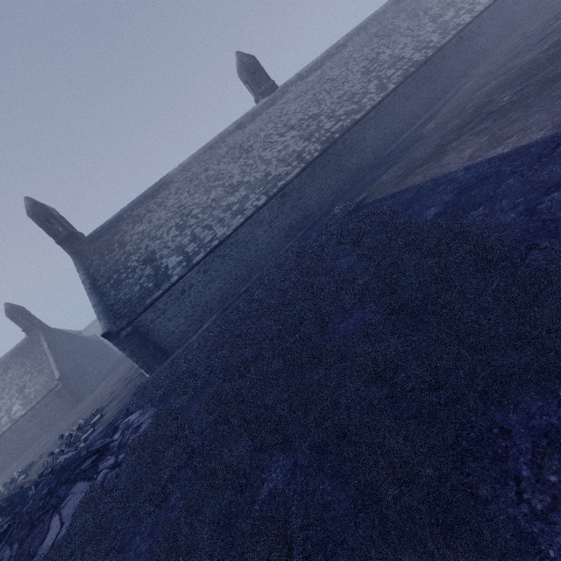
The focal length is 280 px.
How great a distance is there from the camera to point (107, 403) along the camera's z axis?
57.5ft

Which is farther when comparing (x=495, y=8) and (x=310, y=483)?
(x=495, y=8)

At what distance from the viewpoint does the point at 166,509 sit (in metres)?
4.84

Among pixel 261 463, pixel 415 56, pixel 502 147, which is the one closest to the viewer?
pixel 261 463

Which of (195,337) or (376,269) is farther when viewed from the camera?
(195,337)

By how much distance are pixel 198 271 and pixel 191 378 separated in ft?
27.0

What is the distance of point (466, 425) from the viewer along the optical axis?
8.66 feet

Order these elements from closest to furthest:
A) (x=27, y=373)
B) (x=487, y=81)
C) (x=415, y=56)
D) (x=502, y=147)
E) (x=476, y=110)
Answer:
1. (x=502, y=147)
2. (x=476, y=110)
3. (x=487, y=81)
4. (x=415, y=56)
5. (x=27, y=373)

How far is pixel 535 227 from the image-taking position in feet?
13.8

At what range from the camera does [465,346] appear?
10.1 feet

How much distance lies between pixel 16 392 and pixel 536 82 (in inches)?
1736

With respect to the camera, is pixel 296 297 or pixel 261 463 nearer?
pixel 261 463

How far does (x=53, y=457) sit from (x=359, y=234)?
17.4m

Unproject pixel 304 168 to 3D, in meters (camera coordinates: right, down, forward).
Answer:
(1.50, -6.97, 17.48)

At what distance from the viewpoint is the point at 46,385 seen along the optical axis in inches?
1103

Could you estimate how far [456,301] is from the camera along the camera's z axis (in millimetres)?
3461

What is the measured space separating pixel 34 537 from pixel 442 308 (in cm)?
1121

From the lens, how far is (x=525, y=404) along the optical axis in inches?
101

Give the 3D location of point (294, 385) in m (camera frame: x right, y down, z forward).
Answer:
(0.23, 1.80, 4.82)

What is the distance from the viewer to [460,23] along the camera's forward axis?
2106 cm

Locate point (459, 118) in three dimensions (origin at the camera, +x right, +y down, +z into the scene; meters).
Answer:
(8.01, -7.23, 12.53)

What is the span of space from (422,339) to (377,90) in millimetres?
21800

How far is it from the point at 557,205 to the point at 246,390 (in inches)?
236
